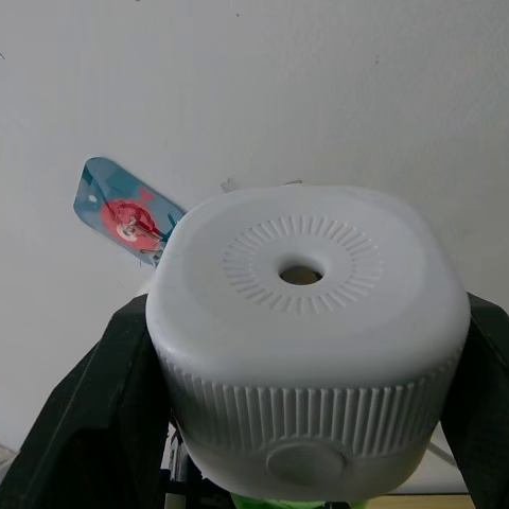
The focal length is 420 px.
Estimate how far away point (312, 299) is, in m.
0.071
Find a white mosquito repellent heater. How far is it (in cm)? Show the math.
Position in the image: (306, 312)
Opposite edges: (154, 342), (463, 342)
Size in pixels = 463 - 154 = 309 px
Physical size ≈ 5.0 cm
Depth = focal length × physical size / size in pixels = 420 × 5.0 / 309 = 6.8 cm
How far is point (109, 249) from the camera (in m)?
0.318
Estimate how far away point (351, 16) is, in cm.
16.7
